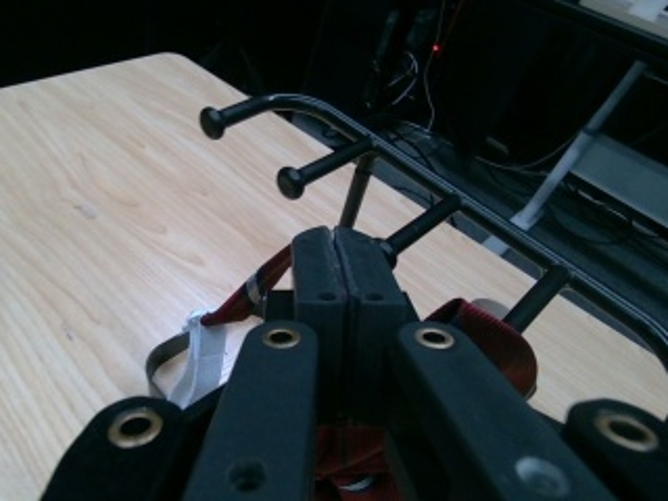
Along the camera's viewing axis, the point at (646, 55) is 0.86 m out.
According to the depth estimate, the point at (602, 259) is 1.67 m from the camera.
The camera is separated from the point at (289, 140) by 0.53 m.
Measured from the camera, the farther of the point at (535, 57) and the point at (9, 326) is the point at (535, 57).
